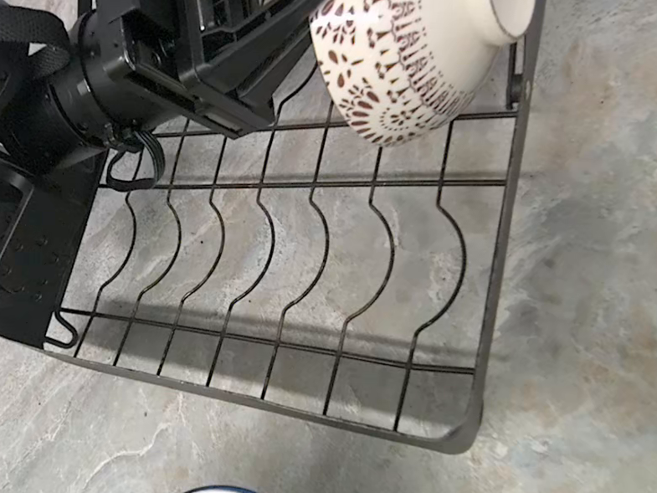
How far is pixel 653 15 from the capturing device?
340 mm

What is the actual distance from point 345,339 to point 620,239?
14.0cm

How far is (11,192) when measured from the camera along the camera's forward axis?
0.28 metres

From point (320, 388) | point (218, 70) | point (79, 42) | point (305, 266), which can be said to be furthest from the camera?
point (305, 266)

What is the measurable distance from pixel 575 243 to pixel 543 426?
86mm

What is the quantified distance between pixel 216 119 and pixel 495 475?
208mm

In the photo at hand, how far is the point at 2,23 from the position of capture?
0.772 ft

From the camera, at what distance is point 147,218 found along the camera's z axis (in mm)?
406

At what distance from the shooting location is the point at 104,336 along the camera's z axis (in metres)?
0.38

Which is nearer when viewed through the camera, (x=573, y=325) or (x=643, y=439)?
(x=643, y=439)

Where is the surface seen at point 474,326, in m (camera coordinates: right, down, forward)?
(0.071, 0.039, 0.303)

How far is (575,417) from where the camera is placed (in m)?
0.28

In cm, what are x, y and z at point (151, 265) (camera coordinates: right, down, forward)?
(-12.9, 1.3, 38.7)

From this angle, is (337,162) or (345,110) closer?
(345,110)

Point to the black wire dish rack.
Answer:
[498,248]

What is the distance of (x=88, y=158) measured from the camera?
0.30 meters

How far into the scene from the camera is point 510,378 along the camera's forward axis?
0.946 ft

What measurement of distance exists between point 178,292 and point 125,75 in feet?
0.57
